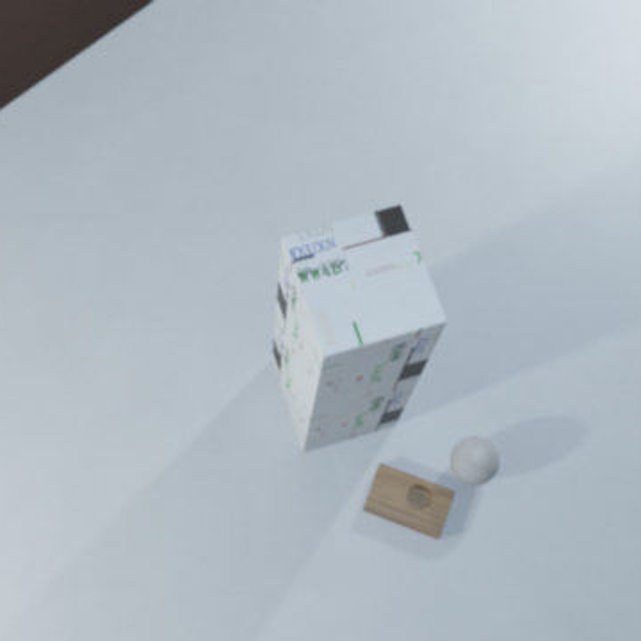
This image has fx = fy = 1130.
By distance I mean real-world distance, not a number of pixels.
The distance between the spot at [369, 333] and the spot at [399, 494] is 25.7cm.
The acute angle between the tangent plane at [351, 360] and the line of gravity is 0 degrees.
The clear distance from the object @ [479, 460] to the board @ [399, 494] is 1.0cm.
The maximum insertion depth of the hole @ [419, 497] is 0.8cm.
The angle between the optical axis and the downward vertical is 21 degrees.
